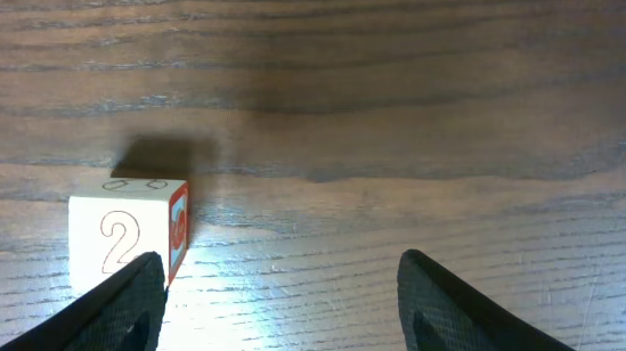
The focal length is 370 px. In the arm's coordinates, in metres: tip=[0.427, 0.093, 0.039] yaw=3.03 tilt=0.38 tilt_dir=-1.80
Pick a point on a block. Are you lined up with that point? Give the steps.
Block: at (127, 212)
Going straight down, the gripper lands at: (271, 227)
Error right in the image ≈ -0.045 m
Error up in the image ≈ 0.013 m
Image right, in the arm's axes = (cos(yaw), sin(yaw)) = (cos(3.03), sin(3.03)) = (-0.994, 0.111)
Image up, in the arm's axes = (-sin(yaw), cos(yaw)) = (-0.111, -0.994)
Move = error right * image right + error up * image up = -0.045 * (-0.994, 0.111) + 0.013 * (-0.111, -0.994) = (0.043, -0.018) m
New position = tip + move = (0.427, 0.093) + (0.043, -0.018) = (0.470, 0.075) m
Length of the move = sqrt(0.043^2 + (-0.018)^2) = 0.047 m
Lined up (within 0.02 m)? 0.047 >= 0.02, so no
